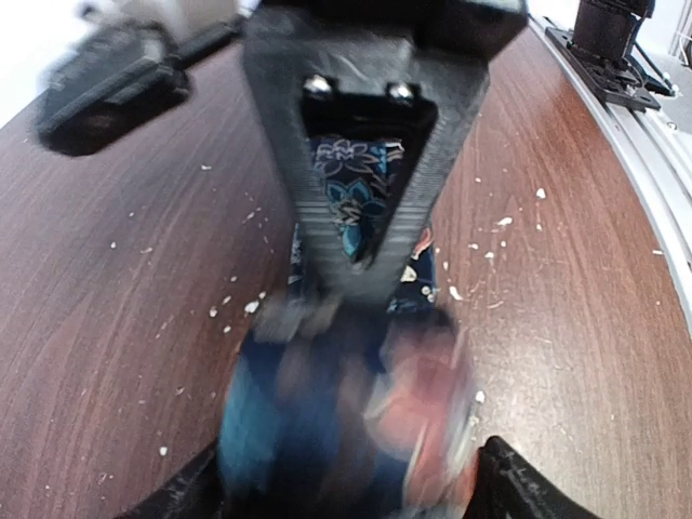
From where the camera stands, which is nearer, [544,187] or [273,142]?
[273,142]

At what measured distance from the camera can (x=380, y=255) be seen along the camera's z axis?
0.101 m

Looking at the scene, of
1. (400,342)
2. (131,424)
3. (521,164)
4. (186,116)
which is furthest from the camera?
(186,116)

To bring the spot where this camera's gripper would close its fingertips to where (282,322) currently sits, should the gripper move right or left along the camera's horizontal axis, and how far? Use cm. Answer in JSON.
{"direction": "left", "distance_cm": 1.7}

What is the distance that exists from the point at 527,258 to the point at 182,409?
143 mm

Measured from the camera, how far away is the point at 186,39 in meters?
0.092

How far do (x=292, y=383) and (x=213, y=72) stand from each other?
31.8cm

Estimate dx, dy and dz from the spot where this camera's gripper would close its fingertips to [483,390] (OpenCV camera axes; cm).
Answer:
(4.0, -1.4, 1.5)

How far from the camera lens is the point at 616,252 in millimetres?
139

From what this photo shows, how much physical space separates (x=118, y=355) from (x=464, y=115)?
0.483 feet

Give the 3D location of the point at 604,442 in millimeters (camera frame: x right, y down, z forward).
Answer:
(83, 57, 92)

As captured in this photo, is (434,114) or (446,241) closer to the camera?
(434,114)

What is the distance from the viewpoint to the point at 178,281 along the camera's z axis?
0.141 meters

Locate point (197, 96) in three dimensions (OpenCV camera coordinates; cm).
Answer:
(-12.8, -14.1, 25.4)

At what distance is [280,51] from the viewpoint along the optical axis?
0.258ft

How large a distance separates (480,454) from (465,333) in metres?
0.043

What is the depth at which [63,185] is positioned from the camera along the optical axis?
0.198m

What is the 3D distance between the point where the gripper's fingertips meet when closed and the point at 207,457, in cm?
4.2

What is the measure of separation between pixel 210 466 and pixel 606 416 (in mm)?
123

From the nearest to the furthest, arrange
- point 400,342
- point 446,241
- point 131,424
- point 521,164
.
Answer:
point 400,342 → point 131,424 → point 446,241 → point 521,164

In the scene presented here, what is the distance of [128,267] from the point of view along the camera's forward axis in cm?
14.7

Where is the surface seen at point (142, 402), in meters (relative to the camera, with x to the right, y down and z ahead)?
(-0.076, 0.047, 0.109)

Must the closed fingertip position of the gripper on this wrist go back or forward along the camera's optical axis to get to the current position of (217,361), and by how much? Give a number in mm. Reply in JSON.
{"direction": "forward", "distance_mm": 26}

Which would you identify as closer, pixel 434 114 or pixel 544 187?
pixel 434 114

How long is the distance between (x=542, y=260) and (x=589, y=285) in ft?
0.078

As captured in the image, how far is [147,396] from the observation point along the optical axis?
0.110 m

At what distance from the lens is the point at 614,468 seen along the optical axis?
0.086m
